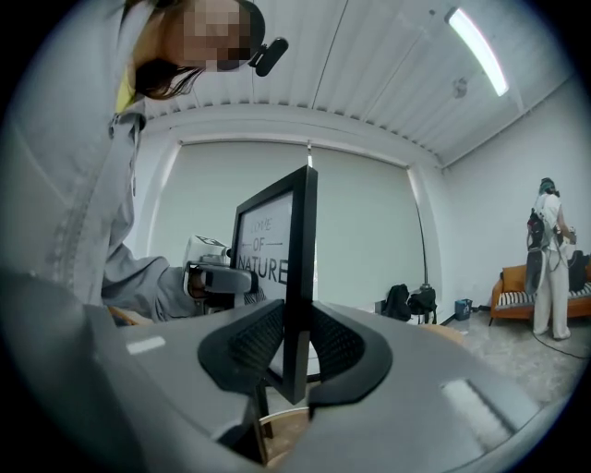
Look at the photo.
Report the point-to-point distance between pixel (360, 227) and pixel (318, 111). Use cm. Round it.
about 155 centimeters
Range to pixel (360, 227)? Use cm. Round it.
about 149 centimeters
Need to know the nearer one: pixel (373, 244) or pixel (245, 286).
pixel (245, 286)
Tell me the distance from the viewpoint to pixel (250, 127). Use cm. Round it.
about 139 centimeters
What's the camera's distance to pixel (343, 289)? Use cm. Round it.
about 131 centimeters
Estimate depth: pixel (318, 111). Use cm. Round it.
about 142 centimeters
